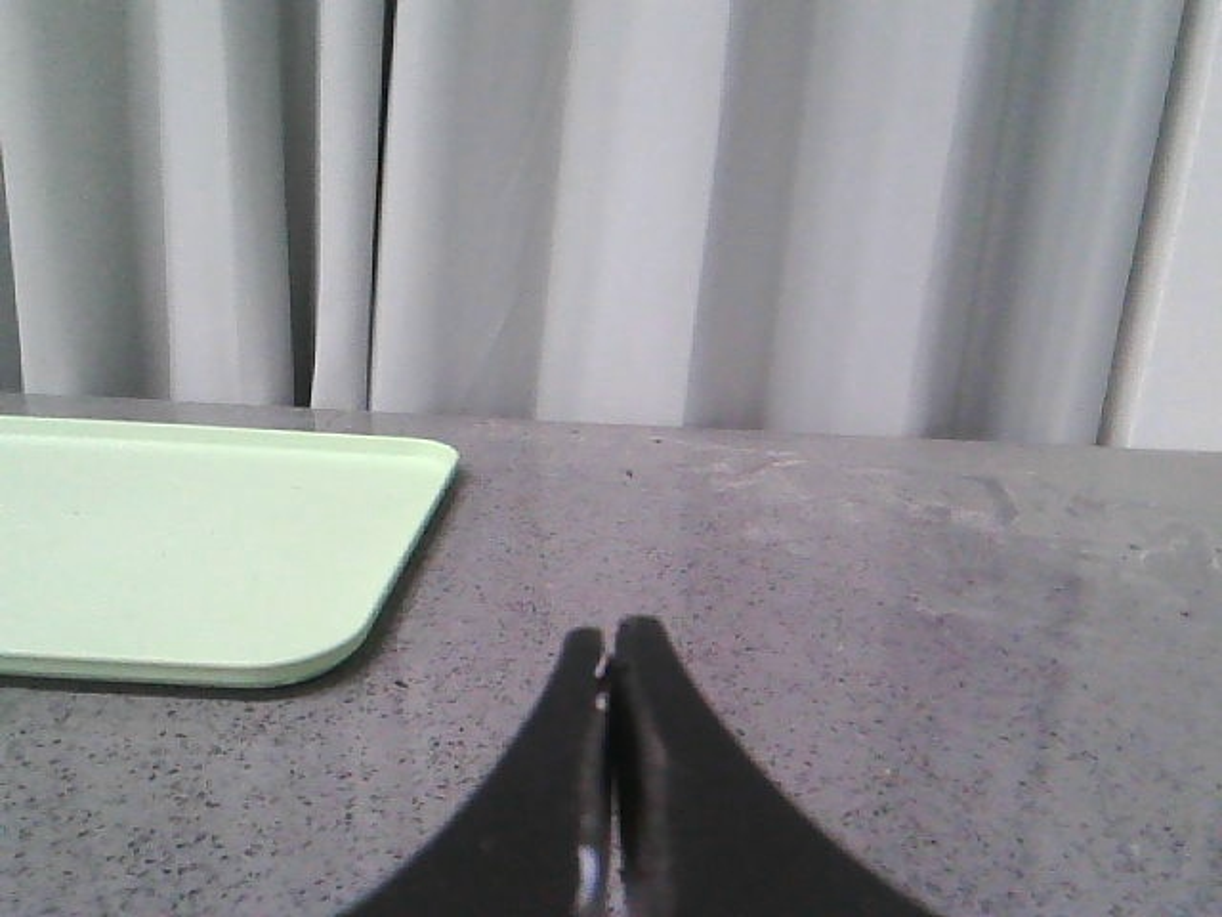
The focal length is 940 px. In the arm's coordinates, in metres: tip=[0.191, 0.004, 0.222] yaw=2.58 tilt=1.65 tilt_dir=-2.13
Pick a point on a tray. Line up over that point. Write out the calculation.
Tray: at (176, 554)
Spot straight below the gripper: below the picture
Error right in the picture ≈ -0.197 m
Error up in the picture ≈ 0.287 m
Picture right, in the arm's axes = (cos(yaw), sin(yaw)) = (cos(2.58), sin(2.58)) = (-0.846, 0.533)
Picture up, in the arm's axes = (-sin(yaw), cos(yaw)) = (-0.533, -0.846)
Move = error right * picture right + error up * picture up = -0.197 * (-0.846, 0.533) + 0.287 * (-0.533, -0.846) = (0.014, -0.348) m
New position = tip + move = (0.191, 0.004) + (0.014, -0.348) = (0.205, -0.344) m
Length of the move = sqrt(0.014^2 + (-0.348)^2) = 0.348 m
Already lined up (within 0.02 m)? 0.348 >= 0.02, so no
